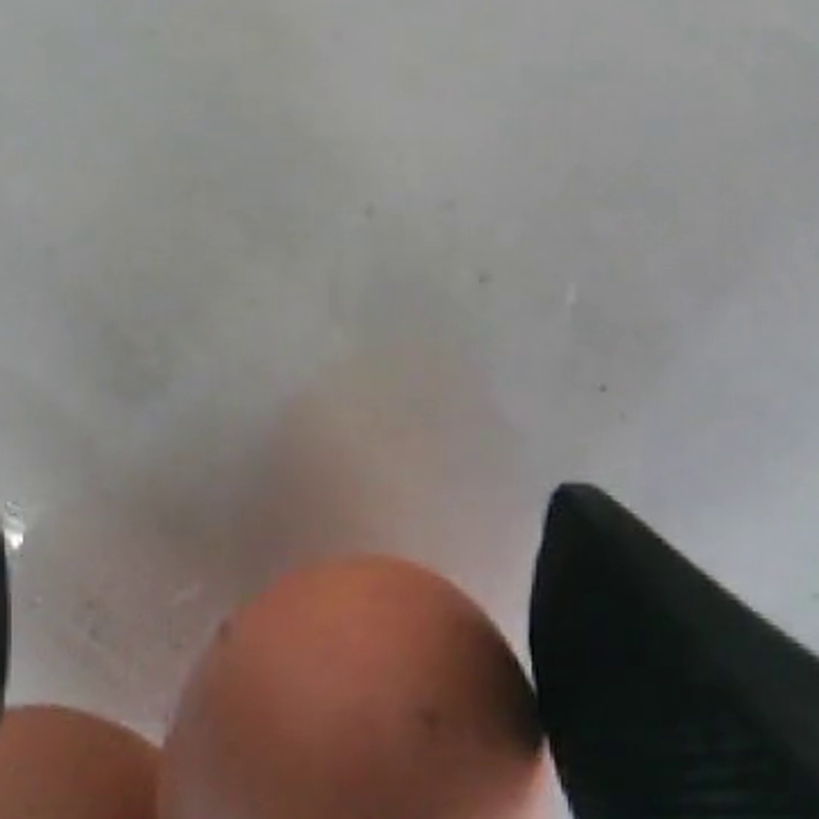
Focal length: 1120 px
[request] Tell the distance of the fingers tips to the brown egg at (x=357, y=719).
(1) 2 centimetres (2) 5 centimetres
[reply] 1
